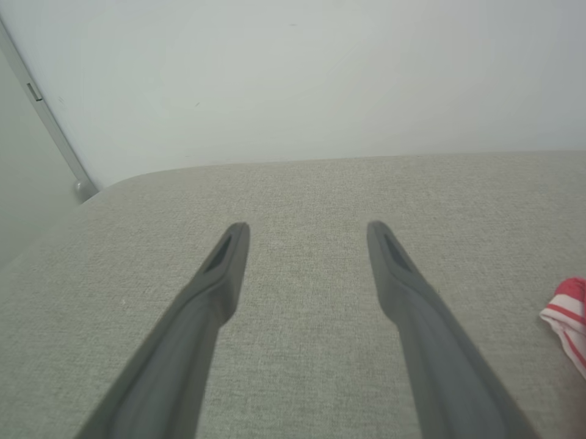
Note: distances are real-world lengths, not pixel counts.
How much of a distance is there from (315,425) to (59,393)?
0.526 ft

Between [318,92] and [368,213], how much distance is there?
1.159 ft

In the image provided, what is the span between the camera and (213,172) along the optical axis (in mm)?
440

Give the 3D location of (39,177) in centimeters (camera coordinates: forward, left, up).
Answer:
(66.5, 54.1, 9.0)

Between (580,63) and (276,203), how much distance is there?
0.57 m

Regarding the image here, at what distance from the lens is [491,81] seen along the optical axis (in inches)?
18.89

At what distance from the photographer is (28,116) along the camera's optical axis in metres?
0.64

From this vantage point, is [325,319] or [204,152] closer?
[325,319]

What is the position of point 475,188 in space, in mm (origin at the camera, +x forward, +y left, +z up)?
(292, -190, 32)

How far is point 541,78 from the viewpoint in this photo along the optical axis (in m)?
0.46

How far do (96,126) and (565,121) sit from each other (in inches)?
38.01

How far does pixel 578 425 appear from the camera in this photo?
0.422ft

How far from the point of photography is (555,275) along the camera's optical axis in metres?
0.19

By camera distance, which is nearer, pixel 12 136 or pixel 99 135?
pixel 12 136

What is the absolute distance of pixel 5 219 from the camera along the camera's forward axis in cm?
60.1

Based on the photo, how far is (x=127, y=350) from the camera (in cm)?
20.8

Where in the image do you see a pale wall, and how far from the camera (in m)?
(326, 78), 0.531 m

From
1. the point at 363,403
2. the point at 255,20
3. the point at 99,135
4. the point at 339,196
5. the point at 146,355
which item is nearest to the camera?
the point at 146,355
